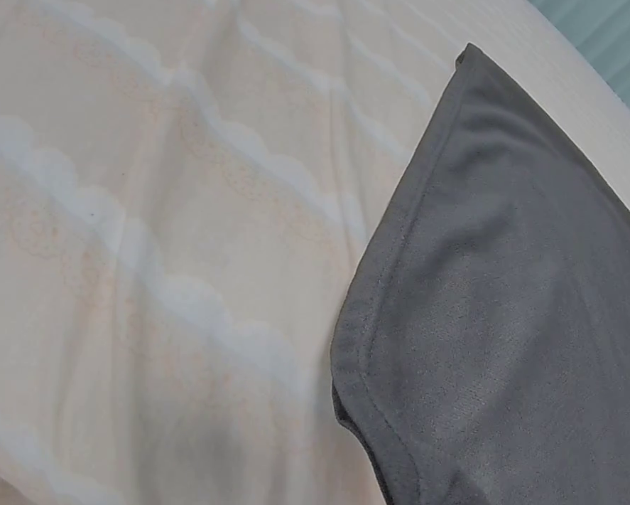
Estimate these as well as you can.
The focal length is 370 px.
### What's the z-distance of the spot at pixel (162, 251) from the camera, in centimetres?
That's 12.9 centimetres.

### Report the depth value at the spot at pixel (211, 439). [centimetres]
Estimated at 10.4 centimetres.

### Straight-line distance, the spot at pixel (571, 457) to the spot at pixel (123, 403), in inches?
I'd say 8.0 inches.

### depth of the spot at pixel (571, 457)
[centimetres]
Around 13.9 centimetres.

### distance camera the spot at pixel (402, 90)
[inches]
10.0 inches from the camera.

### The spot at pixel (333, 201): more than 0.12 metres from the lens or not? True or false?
true

